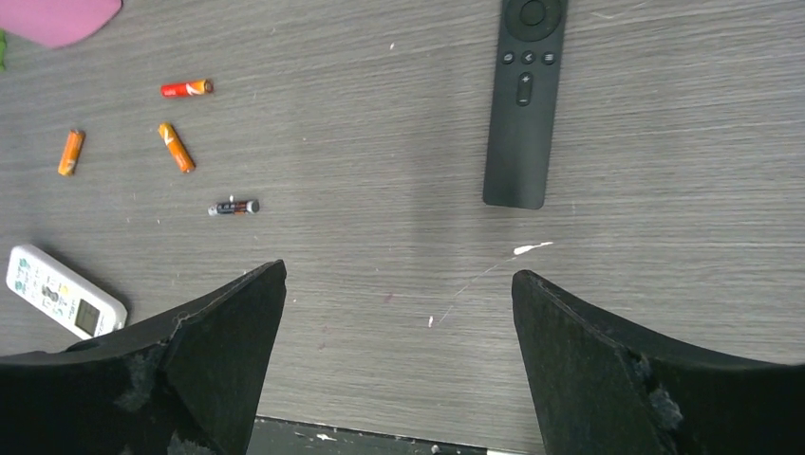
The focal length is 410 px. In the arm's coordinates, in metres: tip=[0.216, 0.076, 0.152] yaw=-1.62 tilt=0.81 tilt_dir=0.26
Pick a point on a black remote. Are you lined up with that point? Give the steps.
Black remote: at (537, 63)
Going straight down, the gripper lands at: (462, 231)
Offset right in the image ≈ 0.046 m
Offset up in the image ≈ 0.105 m
Image right, in the arm's axes = (cos(yaw), sin(yaw)) = (cos(-1.62), sin(-1.62)) = (-0.049, -0.999)
Image up, in the arm's axes = (-sin(yaw), cos(yaw)) = (0.999, -0.049)
Move = offset right × image right + offset up × image up = 0.046 × (-0.049, -0.999) + 0.105 × (0.999, -0.049) = (0.103, -0.051) m
Target = tip + move = (0.216, 0.076) + (0.103, -0.051) = (0.319, 0.025) m
Distance to move = √(0.103² + (-0.051)²) = 0.115 m
Lined up (within 0.02 m)? 0.115 ≥ 0.02, so no
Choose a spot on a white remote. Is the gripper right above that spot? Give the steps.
White remote: at (90, 313)
Going straight down, the gripper lands at: (462, 231)
Offset right in the image ≈ -0.329 m
Offset up in the image ≈ -0.086 m
Image right, in the arm's axes = (cos(yaw), sin(yaw)) = (cos(-1.62), sin(-1.62)) = (-0.049, -0.999)
Image up, in the arm's axes = (-sin(yaw), cos(yaw)) = (0.999, -0.049)
Move = offset right × image right + offset up × image up = -0.329 × (-0.049, -0.999) + (-0.086) × (0.999, -0.049) = (-0.070, 0.333) m
Target = tip + move = (0.216, 0.076) + (-0.070, 0.333) = (0.146, 0.409) m
Distance to move = √((-0.070)² + 0.333²) = 0.340 m
Lined up (within 0.02 m)? 0.340 ≥ 0.02, so no
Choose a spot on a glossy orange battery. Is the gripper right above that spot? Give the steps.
Glossy orange battery: at (175, 146)
Going straight down, the gripper lands at: (462, 231)
Offset right in the image ≈ -0.232 m
Offset up in the image ≈ 0.061 m
Image right, in the arm's axes = (cos(yaw), sin(yaw)) = (cos(-1.62), sin(-1.62)) = (-0.049, -0.999)
Image up, in the arm's axes = (-sin(yaw), cos(yaw)) = (0.999, -0.049)
Move = offset right × image right + offset up × image up = -0.232 × (-0.049, -0.999) + 0.061 × (0.999, -0.049) = (0.072, 0.229) m
Target = tip + move = (0.216, 0.076) + (0.072, 0.229) = (0.288, 0.305) m
Distance to move = √(0.072² + 0.229²) = 0.240 m
Lined up (within 0.02 m)? 0.240 ≥ 0.02, so no
